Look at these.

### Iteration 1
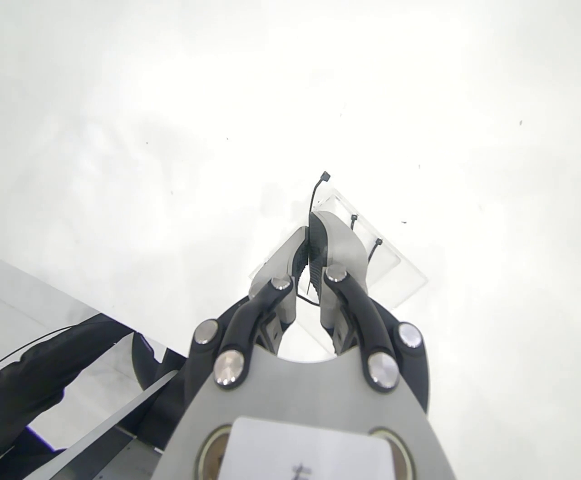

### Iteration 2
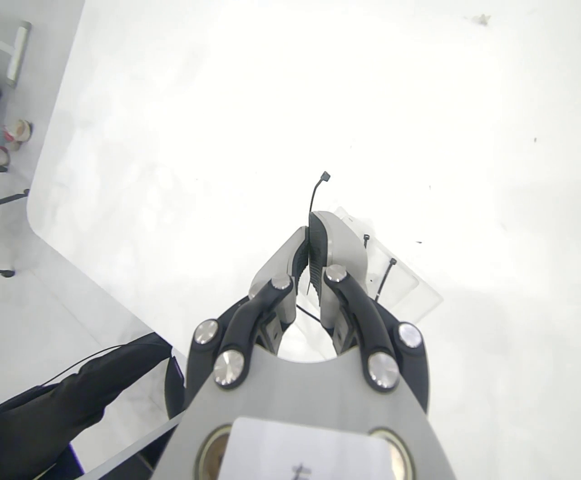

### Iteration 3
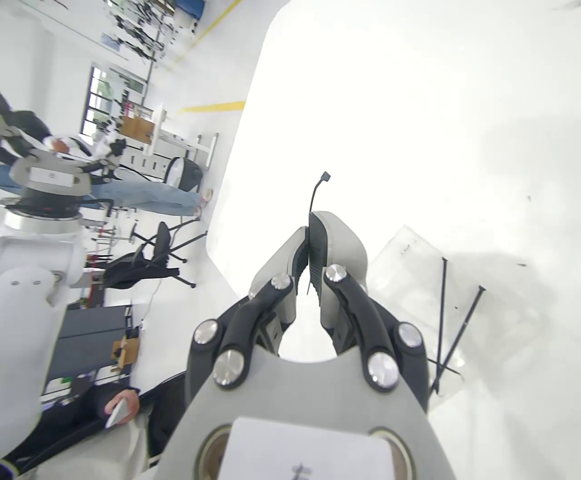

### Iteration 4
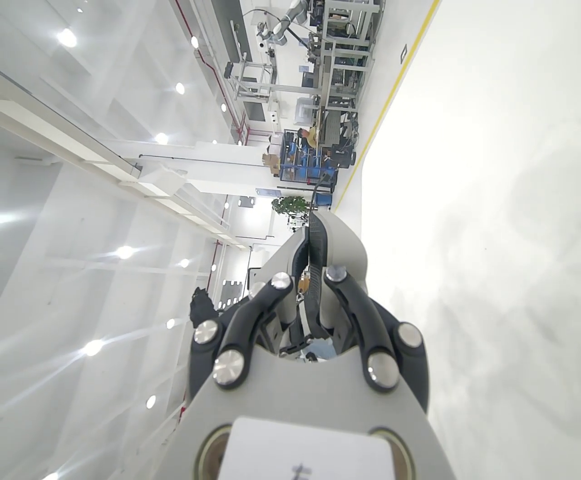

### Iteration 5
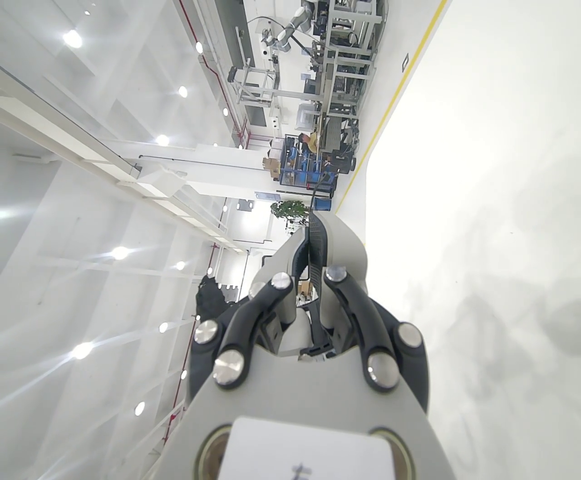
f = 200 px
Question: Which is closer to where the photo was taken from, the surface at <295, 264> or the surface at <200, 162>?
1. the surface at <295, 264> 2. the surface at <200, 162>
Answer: 1

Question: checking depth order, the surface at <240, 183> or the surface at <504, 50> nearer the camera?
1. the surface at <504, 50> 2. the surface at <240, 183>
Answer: 1

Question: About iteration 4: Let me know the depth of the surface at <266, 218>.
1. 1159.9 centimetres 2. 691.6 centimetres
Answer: 2

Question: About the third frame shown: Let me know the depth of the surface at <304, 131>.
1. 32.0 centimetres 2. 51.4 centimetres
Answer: 1

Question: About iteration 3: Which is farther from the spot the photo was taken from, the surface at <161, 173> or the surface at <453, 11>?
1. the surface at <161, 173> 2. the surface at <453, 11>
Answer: 1

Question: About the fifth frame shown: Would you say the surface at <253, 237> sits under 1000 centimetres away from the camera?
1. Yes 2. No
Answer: 1

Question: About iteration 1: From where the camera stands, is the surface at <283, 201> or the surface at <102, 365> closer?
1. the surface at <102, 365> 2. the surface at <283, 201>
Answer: 2

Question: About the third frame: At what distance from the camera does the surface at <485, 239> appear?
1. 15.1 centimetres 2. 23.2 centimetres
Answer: 1

